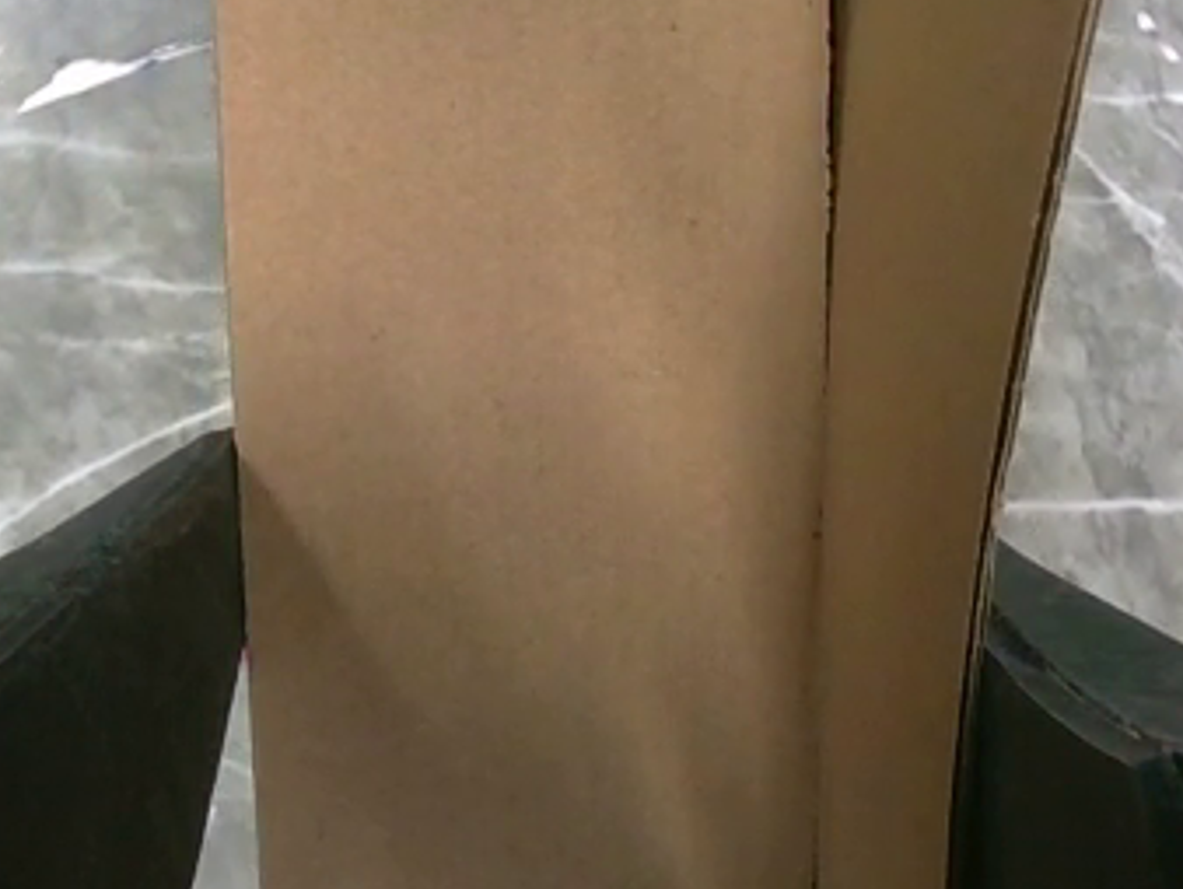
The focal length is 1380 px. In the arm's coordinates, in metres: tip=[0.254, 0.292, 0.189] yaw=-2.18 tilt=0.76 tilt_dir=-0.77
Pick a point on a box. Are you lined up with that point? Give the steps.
Box: at (649, 152)
Going straight down, the gripper lands at: (537, 471)
Gap right in the picture ≈ 0.010 m
Gap up in the picture ≈ 0.035 m
Picture right, in the arm's axes = (cos(yaw), sin(yaw)) = (cos(-2.18), sin(-2.18)) = (-0.572, -0.820)
Picture up, in the arm's axes = (-sin(yaw), cos(yaw)) = (0.820, -0.572)
Move = gap right × picture right + gap up × picture up = 0.010 × (-0.572, -0.820) + 0.035 × (0.820, -0.572) = (0.023, -0.028) m
New position = tip + move = (0.254, 0.292) + (0.023, -0.028) = (0.277, 0.264) m
Length of the move = √(0.023² + (-0.028)²) = 0.036 m
Lined up (within 0.02 m)? 0.036 ≥ 0.02, so no
